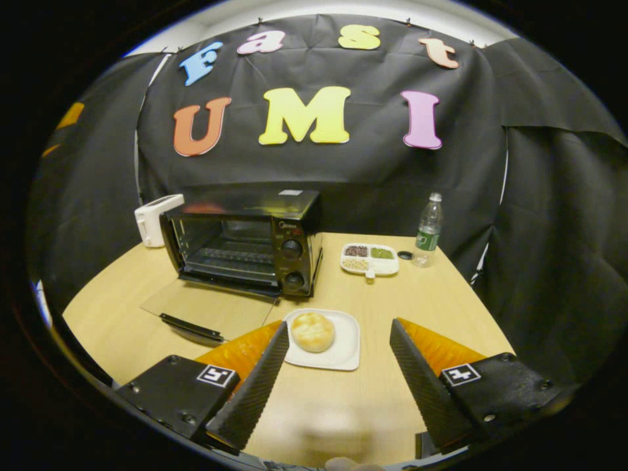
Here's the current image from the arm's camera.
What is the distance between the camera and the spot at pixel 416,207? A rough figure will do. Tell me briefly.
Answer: Maybe 746 millimeters.
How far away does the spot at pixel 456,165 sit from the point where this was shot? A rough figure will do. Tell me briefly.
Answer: Approximately 655 millimeters.
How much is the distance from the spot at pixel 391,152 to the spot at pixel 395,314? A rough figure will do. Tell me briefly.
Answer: I get 628 millimeters.
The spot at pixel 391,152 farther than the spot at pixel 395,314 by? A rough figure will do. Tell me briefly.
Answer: 307 millimeters more distance.
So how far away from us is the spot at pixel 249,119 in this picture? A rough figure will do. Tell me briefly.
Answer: Its depth is about 674 millimeters.
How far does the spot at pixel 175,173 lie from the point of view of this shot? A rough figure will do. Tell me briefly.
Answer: Roughly 751 millimeters.
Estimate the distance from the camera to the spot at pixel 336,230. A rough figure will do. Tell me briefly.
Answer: The depth is 811 millimeters.
